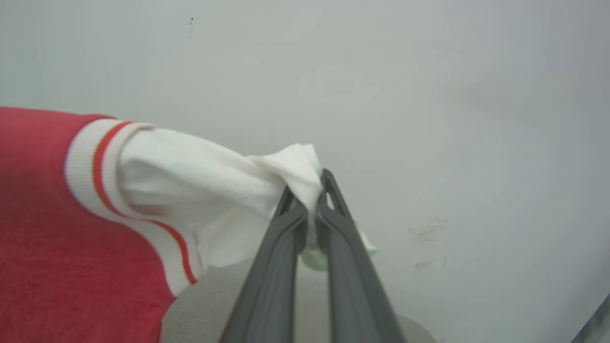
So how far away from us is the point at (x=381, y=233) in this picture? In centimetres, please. It's 66.4 cm away.
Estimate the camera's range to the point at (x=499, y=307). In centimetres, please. Roughly 70.2 cm.
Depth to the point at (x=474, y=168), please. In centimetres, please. I'd say 58.3 cm.
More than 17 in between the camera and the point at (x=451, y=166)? yes
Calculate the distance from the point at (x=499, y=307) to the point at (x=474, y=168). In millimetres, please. 437 mm or so.
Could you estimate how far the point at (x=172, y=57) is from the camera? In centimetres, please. About 58.2 cm.
